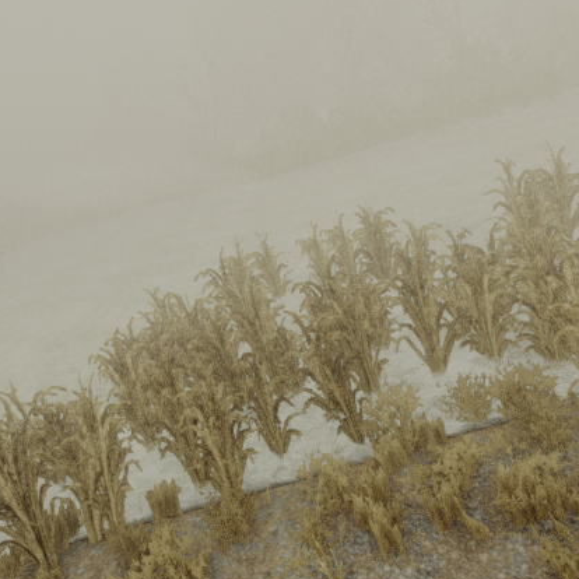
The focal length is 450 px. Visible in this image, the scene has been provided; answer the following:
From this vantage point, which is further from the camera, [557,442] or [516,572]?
[557,442]

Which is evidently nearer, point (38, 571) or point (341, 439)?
point (38, 571)

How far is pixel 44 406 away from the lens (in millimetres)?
6448

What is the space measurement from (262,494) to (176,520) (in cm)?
103

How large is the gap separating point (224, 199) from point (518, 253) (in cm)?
2180

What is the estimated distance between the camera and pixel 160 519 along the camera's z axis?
5.45m

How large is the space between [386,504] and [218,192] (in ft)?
91.2

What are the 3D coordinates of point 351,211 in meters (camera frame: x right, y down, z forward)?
(2.16, -2.91, 16.32)

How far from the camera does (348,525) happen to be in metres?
4.59

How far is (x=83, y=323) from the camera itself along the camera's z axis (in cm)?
1433

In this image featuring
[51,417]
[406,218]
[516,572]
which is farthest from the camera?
[406,218]

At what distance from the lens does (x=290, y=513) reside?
4892 mm

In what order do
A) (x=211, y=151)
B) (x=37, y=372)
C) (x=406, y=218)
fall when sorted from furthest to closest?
1. (x=211, y=151)
2. (x=406, y=218)
3. (x=37, y=372)

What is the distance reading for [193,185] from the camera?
3020cm

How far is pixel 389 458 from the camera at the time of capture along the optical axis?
5163 mm

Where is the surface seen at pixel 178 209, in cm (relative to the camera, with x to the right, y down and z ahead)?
(-773, -566, 2967)

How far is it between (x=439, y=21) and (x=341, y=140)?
12.3m

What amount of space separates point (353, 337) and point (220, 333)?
1.92m

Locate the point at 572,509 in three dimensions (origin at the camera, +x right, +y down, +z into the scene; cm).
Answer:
(231, 179, 417)

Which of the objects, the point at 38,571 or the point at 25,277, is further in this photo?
the point at 25,277

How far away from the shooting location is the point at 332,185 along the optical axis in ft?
69.7
